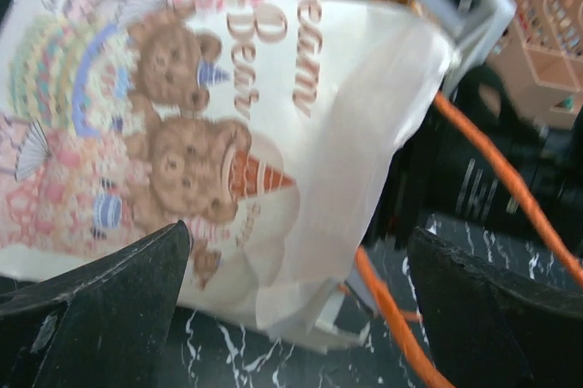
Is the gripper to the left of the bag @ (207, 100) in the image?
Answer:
No
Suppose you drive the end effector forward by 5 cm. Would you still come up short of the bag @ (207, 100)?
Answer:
Yes
